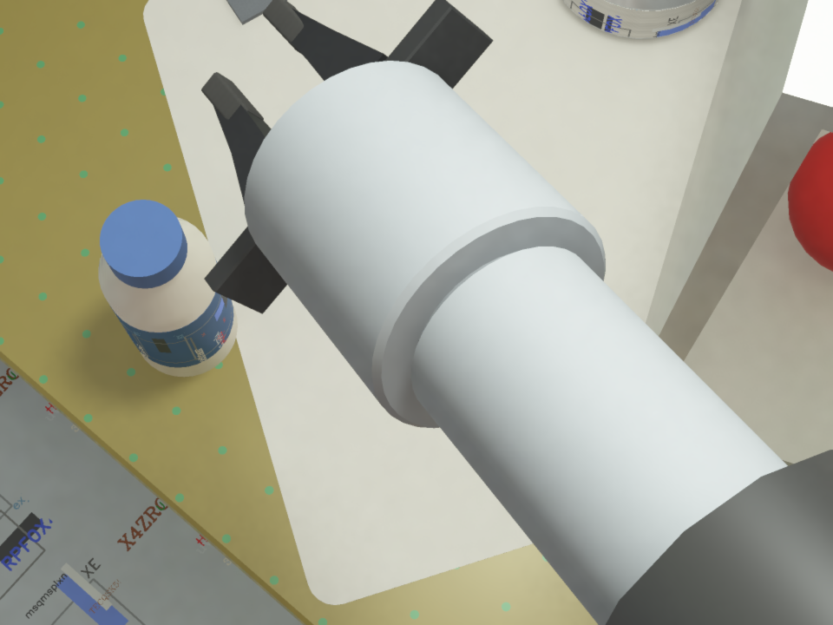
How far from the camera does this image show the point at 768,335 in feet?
2.090

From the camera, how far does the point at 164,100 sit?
2.248 feet

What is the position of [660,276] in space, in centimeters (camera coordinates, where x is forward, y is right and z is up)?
(64.6, 10.4, 1.5)

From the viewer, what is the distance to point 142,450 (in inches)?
25.03

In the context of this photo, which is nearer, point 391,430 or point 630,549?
point 630,549

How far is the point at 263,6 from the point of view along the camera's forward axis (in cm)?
69.6

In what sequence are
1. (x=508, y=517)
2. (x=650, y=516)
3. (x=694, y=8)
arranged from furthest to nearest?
(x=694, y=8) → (x=508, y=517) → (x=650, y=516)

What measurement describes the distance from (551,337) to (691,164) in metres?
0.409

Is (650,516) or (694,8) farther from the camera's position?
(694,8)

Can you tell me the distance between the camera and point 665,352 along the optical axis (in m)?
0.285

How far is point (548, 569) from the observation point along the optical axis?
24.40 inches

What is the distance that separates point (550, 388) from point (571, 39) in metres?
0.441

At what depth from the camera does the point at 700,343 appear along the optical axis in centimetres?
63.6

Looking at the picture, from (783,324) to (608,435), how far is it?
1.280ft

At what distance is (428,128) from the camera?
318 mm

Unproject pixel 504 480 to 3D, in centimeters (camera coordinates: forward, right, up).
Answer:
(28.4, 1.7, -3.2)

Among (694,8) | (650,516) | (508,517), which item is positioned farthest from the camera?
(694,8)

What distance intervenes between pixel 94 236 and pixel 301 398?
119 mm

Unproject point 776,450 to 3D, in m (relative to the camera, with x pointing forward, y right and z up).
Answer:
(0.622, 0.148, -0.057)

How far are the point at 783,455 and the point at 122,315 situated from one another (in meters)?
0.273

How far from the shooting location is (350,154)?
0.317 m

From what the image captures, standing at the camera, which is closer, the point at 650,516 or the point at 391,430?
the point at 650,516

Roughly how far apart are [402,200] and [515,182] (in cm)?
2.4
